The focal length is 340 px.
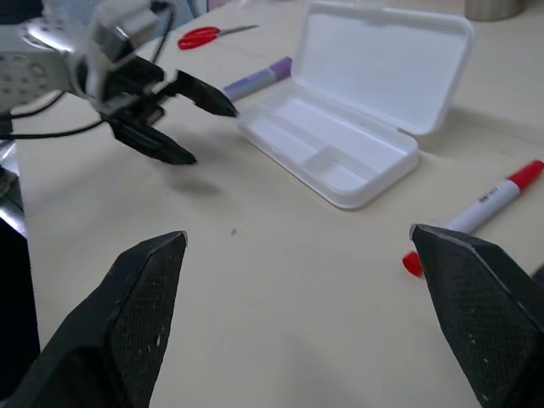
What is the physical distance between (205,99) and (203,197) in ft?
0.340

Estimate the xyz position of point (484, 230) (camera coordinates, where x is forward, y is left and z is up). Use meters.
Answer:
(0.224, -0.147, -0.018)

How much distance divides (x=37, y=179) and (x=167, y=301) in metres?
0.439

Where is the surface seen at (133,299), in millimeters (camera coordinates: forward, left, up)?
(65, 26, -19)

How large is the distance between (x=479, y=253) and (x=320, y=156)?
0.807ft

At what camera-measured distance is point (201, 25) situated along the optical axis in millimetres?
752

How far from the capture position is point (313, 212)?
10.52 inches

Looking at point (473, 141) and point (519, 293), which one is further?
point (473, 141)

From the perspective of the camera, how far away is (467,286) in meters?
0.074

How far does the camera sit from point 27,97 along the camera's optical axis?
0.314 meters

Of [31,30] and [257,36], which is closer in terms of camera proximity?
[31,30]

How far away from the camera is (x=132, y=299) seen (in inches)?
2.55

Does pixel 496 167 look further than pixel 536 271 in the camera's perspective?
Yes

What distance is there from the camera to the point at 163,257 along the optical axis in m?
0.083

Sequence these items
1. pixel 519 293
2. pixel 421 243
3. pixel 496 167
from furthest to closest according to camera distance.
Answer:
1. pixel 496 167
2. pixel 421 243
3. pixel 519 293

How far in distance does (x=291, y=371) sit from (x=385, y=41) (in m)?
0.283

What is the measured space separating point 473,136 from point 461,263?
10.45 inches

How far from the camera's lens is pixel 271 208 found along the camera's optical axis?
0.921 feet

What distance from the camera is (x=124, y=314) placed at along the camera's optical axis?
0.202 feet

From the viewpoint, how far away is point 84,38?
306 mm

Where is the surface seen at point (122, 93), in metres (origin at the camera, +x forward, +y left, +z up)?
(0.307, 0.132, 0.102)

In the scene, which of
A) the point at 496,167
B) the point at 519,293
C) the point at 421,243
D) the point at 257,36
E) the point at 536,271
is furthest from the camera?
the point at 257,36

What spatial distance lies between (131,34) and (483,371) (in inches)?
11.13
